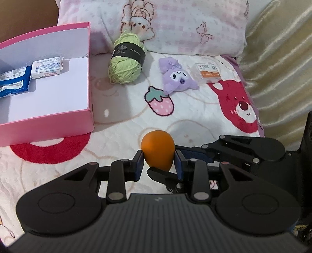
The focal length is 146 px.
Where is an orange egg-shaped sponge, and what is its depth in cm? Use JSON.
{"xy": [158, 149], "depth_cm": 14.9}
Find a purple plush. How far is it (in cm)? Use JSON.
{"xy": [178, 77], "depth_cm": 34.4}
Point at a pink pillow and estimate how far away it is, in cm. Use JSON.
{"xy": [175, 25], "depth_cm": 34.2}
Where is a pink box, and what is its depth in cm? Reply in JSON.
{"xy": [85, 124], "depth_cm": 21.2}
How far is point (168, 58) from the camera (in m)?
0.36
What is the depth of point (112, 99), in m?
0.31
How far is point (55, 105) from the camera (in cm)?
25.2
